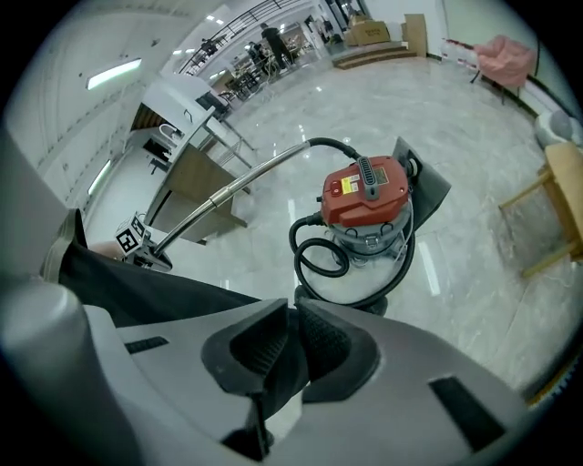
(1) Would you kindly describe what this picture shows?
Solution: It is a wide-angle view from a gripper in a bright indoor space, with a canister vacuum cleaner standing on a glossy floor.
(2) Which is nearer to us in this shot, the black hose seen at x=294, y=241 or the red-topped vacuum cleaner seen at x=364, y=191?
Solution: The red-topped vacuum cleaner
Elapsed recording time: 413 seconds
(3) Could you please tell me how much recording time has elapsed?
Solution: 413 seconds.
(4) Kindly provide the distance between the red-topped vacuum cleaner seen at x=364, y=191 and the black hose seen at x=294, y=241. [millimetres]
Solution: Approximately 427 millimetres
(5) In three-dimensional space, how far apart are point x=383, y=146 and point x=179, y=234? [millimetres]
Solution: Approximately 1293 millimetres
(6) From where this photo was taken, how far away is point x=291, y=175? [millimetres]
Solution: Approximately 1162 millimetres
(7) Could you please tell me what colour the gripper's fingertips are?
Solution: They are black.
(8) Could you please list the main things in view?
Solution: A vacuum cleaner with a hose and metal tube, a shiny floor, cardboard boxes, wooden furniture, ceiling lights and a gripper are in view.
